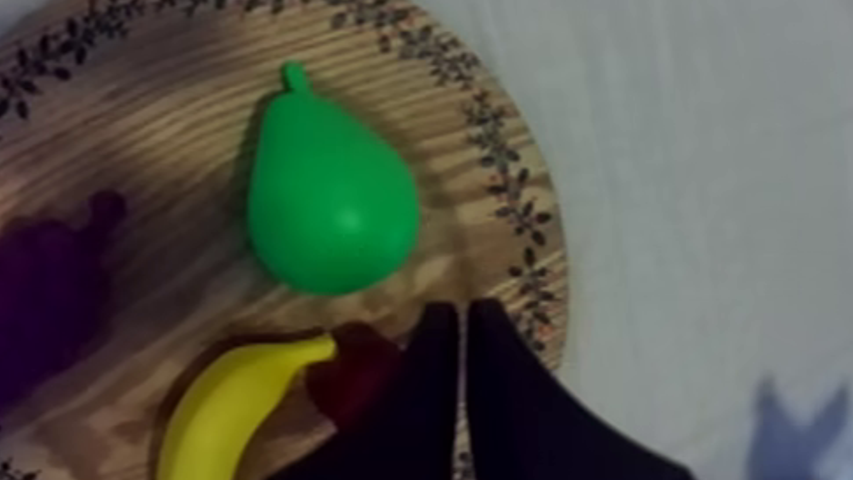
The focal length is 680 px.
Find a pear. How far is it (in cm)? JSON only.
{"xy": [333, 187], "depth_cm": 25.7}
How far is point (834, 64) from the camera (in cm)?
45.9
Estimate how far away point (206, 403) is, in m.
0.266
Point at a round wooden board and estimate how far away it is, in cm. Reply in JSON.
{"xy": [106, 101], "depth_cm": 26.8}
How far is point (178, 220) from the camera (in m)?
0.288
